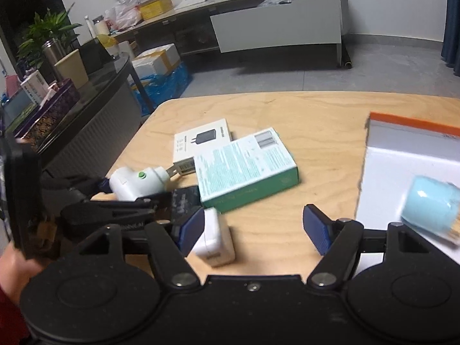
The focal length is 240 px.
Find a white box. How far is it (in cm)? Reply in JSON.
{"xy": [213, 135], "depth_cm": 30.0}
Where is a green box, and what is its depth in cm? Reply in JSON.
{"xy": [244, 171], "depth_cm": 24.1}
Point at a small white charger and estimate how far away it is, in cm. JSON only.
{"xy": [213, 247], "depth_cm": 17.8}
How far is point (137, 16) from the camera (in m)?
1.25
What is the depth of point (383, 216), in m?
0.20
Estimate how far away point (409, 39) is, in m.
1.23
